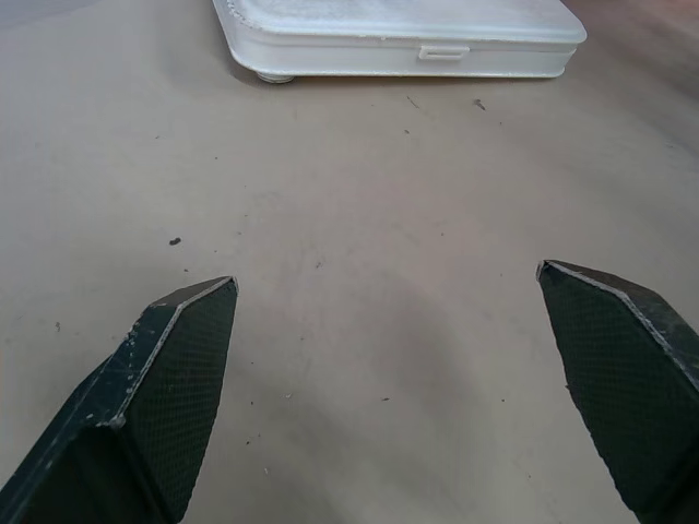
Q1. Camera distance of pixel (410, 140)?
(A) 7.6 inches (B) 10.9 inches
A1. (A)

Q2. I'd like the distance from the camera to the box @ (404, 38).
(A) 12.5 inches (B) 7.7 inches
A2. (B)

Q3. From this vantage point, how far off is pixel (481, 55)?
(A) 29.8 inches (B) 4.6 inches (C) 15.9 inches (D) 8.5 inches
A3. (D)

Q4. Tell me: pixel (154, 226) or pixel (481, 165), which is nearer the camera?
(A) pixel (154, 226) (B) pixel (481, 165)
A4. (A)

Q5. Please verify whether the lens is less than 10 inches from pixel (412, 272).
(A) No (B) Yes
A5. (B)

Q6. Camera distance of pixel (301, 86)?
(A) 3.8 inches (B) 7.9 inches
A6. (B)

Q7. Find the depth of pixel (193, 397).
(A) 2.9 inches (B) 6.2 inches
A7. (A)

